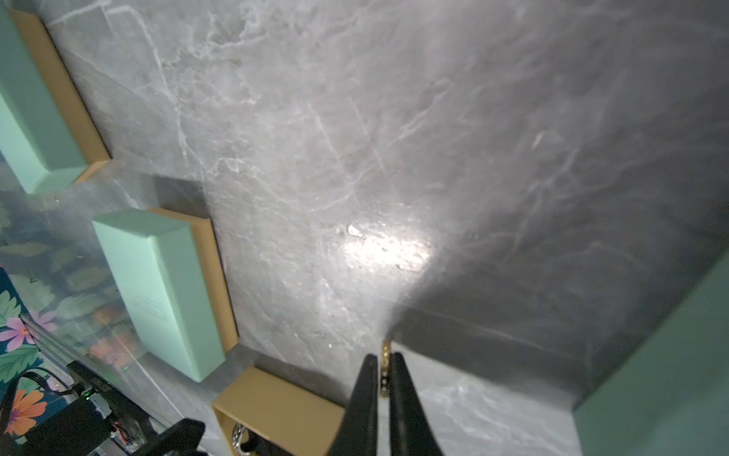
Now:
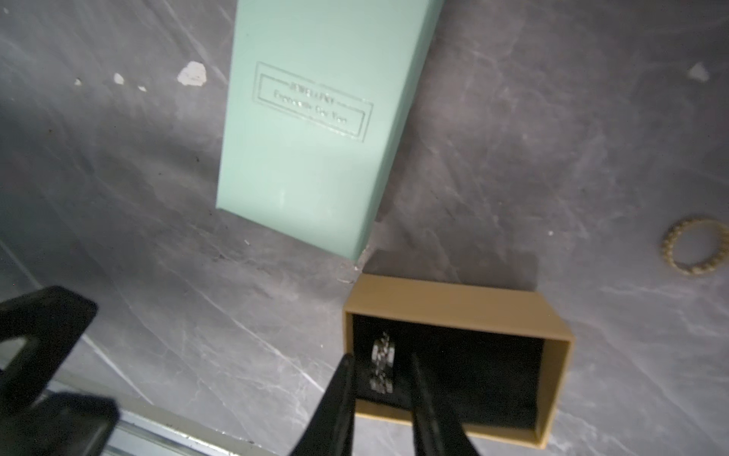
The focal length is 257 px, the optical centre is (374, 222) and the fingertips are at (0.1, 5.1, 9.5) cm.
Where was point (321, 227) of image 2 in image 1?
[179, 363]
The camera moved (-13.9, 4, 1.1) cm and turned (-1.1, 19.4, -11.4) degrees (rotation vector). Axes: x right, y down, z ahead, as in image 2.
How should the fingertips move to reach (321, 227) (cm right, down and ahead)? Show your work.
Match in image 1: (179, 363)
Lens distortion: small
With the camera's turn undone = (179, 363) rotated by (1.1, -19.4, 11.4) degrees = (-54, 350)
Disparity in x = -54 - 321 = -375 px
Pixels from centre = -54 - 374 = -428 px
Depth = (focal length × move right - pixels from centre × move ahead) / disparity = (257 × (-13.9) - (-428) × 1.1) / (-375) = (-3572.3 - (-470.8)) / (-375) = -3101.5 / (-375) = 8.3 cm
Right of the camera = (x - centre x) × depth / focal length = (321 - 374) × 8.3 / 257 = -1.7 cm
Down from the camera = (y - centre y) × depth / focal length = (227 - 222) × 8.3 / 257 = 0.2 cm
Offset = (right, down, depth) - fingertips = (-1.7, 0.2, 8.3) - (0.1, 5.1, 9.5) = (-1.8, -4.9, -1.2) cm
Is that point where the fingertips would close? no
